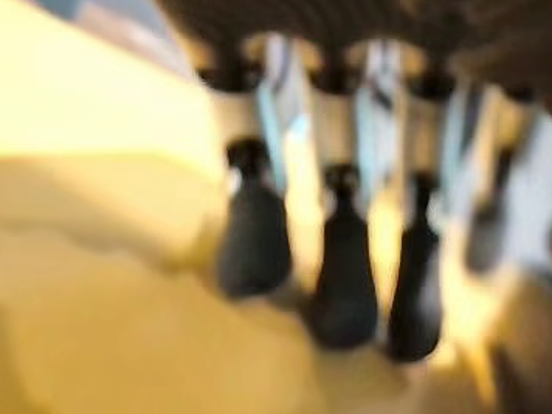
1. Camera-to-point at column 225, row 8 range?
9.6 cm
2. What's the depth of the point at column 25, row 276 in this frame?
11.0 cm
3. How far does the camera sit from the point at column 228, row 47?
10.7 cm
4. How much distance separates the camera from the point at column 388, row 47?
9.9 cm
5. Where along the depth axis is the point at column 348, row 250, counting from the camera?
12.3 cm
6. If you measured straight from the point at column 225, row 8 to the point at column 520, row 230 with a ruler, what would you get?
9.6 cm
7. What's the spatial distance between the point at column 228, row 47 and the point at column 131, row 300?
6.0 cm
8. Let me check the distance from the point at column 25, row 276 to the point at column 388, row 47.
9.1 cm
